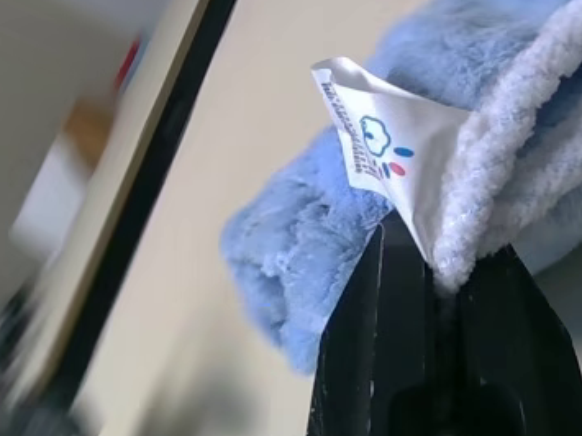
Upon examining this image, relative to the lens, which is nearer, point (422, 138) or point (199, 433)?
point (422, 138)

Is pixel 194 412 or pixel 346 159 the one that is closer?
pixel 346 159

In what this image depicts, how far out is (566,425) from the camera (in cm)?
7.0

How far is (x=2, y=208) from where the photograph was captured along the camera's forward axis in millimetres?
2006

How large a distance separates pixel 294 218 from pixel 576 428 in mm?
71

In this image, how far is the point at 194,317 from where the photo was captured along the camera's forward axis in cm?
43.1

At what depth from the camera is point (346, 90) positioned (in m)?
0.11

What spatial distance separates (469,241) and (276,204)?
0.167 ft

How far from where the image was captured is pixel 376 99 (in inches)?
4.01

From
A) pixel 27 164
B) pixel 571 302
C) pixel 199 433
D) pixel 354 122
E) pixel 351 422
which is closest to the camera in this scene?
pixel 351 422

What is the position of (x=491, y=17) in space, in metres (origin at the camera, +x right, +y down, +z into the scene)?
(0.036, -0.036, 0.111)

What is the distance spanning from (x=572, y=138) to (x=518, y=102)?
1.1cm

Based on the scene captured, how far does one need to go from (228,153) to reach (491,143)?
17.19 inches

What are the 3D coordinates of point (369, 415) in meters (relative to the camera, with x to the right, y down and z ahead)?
(0.009, 0.022, 0.074)

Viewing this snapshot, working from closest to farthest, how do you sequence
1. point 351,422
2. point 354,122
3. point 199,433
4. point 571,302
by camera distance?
point 351,422, point 354,122, point 571,302, point 199,433

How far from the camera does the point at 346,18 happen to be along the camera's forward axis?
0.38m

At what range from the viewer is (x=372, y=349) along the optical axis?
0.08m

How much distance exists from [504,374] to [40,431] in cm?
31.5

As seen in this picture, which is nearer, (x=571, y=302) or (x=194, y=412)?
(x=571, y=302)

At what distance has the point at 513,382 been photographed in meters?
0.07

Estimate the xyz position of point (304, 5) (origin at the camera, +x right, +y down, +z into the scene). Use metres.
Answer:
(0.010, -0.165, 0.494)

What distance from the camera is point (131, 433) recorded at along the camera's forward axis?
46.0cm

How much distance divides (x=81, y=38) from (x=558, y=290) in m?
2.15
